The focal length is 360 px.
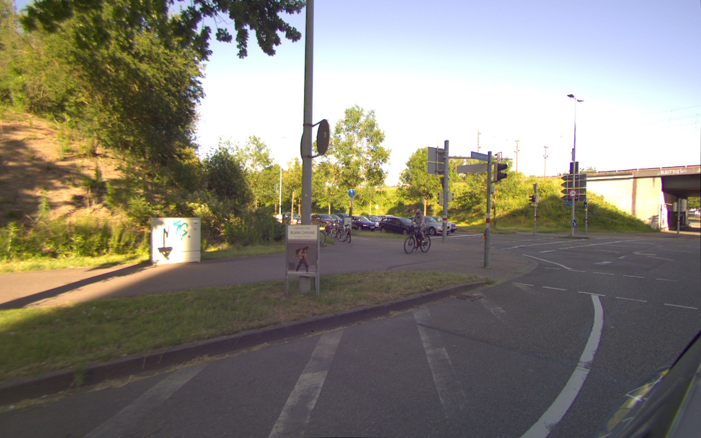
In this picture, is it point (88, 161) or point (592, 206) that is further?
point (592, 206)

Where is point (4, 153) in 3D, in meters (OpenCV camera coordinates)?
(-11.61, -2.00, 12.32)

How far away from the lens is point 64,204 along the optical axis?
11577mm

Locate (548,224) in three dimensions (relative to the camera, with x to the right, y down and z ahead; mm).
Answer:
(23152, 1027, 41471)

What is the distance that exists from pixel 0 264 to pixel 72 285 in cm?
278

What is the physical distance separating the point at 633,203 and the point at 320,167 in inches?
1538

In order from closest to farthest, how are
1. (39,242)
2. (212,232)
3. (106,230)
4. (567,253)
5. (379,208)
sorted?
1. (39,242)
2. (106,230)
3. (212,232)
4. (567,253)
5. (379,208)

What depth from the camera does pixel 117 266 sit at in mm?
8315

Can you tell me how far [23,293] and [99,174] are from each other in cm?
889

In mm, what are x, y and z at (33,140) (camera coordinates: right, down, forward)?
(-11949, -2747, 13882)

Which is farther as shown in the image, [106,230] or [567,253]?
[567,253]

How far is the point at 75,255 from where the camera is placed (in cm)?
942

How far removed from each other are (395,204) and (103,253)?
5993cm

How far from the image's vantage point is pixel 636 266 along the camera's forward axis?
1186 centimetres

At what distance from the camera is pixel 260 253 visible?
1155 centimetres

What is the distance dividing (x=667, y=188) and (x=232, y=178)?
5479cm

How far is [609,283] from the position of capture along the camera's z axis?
28.2 ft

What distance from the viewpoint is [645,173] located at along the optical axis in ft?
139

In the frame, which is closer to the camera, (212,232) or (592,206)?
(212,232)

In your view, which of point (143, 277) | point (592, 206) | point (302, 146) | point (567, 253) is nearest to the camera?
point (302, 146)

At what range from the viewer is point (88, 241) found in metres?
9.75

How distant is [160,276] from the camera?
7.34 metres

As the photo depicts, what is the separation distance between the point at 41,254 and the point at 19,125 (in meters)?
8.92
